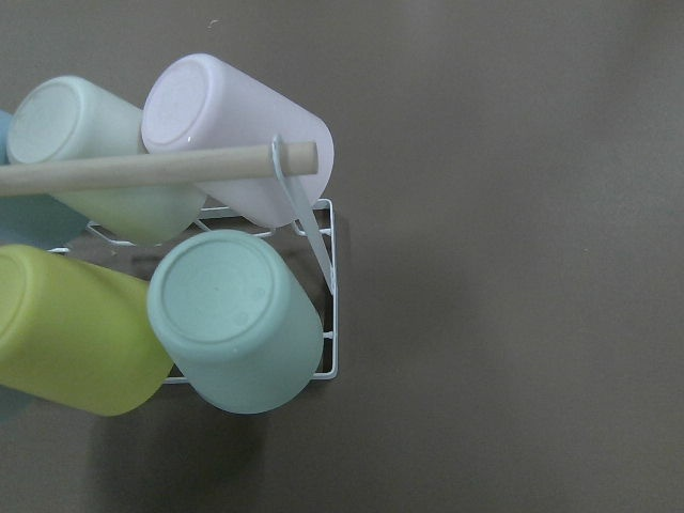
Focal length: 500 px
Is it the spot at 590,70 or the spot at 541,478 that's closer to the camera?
spot at 541,478
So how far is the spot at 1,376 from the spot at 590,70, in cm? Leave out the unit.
45.0
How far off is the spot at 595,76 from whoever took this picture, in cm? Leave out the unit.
40.6
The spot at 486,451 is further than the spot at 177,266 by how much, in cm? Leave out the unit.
10.9
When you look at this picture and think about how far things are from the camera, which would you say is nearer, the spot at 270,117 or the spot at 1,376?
spot at 1,376
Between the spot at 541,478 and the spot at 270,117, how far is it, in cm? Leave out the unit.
26.2
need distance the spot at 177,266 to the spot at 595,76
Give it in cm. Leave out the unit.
37.5
